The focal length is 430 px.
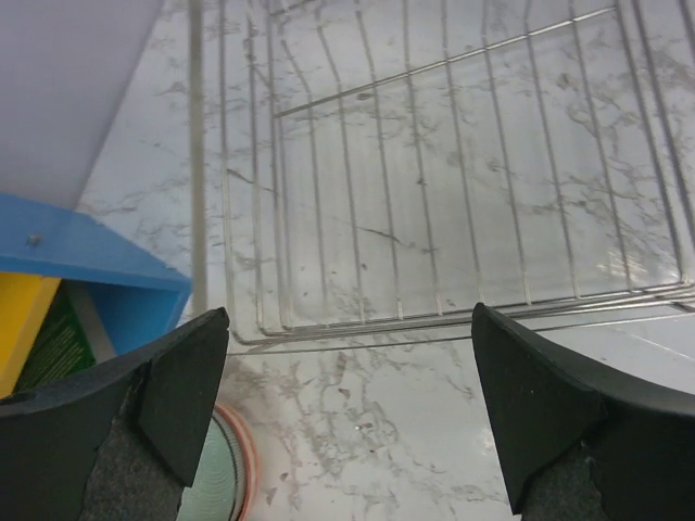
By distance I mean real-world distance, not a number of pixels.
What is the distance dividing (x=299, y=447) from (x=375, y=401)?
8.0cm

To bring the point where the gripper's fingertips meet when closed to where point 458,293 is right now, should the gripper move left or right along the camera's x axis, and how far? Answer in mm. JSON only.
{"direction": "right", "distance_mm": 82}

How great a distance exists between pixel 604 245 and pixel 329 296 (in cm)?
21.2

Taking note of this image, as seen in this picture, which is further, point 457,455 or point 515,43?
point 515,43

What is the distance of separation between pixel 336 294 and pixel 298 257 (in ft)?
0.169

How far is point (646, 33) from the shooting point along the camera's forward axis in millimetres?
300

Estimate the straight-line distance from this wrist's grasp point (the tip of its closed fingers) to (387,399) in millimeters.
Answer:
207

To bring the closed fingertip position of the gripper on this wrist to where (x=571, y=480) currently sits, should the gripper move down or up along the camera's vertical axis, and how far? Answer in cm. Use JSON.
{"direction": "down", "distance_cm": 2.3}

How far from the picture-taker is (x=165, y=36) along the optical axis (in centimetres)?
50.4

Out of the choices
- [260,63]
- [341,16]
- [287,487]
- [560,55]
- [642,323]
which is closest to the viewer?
[642,323]

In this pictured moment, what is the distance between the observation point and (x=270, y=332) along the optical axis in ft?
1.261

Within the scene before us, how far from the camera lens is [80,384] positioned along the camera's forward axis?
8.1cm

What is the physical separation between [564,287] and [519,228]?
0.171ft

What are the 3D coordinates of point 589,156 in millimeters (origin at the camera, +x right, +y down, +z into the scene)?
(169, -76, 303)

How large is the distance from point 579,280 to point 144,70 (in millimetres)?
523

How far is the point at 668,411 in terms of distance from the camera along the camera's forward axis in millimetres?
56

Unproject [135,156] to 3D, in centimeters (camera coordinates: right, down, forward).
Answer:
(-25.5, -12.3, 49.2)

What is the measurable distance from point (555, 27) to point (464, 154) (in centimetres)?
11.8

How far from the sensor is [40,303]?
0.994 ft

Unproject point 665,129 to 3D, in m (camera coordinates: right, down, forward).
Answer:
(0.212, -0.090, 0.287)

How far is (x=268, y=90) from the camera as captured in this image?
0.427 metres

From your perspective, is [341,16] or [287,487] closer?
[287,487]

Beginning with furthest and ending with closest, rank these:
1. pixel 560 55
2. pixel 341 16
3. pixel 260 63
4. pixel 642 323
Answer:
1. pixel 260 63
2. pixel 341 16
3. pixel 560 55
4. pixel 642 323

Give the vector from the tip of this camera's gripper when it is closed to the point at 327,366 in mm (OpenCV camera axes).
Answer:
(-21, 69, 209)

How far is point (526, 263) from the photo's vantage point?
30.9 centimetres

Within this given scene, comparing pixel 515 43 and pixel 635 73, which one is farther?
pixel 515 43

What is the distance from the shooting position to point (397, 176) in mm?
358
